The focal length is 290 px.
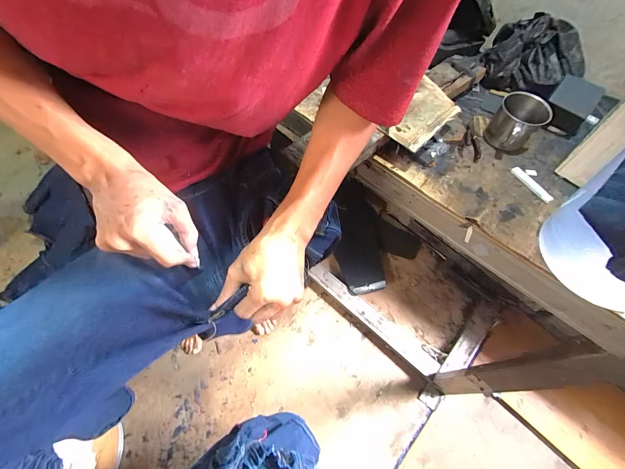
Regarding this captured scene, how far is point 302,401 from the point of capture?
1084 mm

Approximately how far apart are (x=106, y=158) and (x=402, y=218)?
123.3 cm

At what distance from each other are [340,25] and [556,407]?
1421 mm

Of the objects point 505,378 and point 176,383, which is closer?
point 505,378

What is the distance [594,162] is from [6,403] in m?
0.828

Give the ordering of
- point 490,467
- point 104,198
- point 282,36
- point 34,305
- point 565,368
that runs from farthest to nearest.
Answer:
point 490,467 > point 565,368 > point 34,305 > point 104,198 > point 282,36

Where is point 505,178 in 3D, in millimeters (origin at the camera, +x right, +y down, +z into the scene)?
(341, -99, 518)

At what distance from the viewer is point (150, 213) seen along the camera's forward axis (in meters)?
0.300

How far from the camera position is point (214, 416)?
105.8 cm

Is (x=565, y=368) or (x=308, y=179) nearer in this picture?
(x=308, y=179)

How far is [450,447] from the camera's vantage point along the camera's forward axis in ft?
3.342

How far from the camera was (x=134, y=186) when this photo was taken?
30.3 centimetres

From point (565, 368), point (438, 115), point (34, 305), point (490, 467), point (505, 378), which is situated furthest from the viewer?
point (490, 467)

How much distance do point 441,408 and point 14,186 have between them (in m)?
2.458

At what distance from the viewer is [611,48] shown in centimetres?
65.6

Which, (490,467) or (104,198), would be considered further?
(490,467)

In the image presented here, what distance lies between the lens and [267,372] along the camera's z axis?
113.1 cm

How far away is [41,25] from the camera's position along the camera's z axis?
211 mm

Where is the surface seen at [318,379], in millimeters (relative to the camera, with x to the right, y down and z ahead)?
(23, 555, 1120)

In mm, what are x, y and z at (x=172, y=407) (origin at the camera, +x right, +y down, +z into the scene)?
(-516, 636, 1077)

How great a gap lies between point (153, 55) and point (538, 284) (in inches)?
23.34

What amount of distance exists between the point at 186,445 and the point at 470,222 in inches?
45.74

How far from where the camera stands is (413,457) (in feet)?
3.315
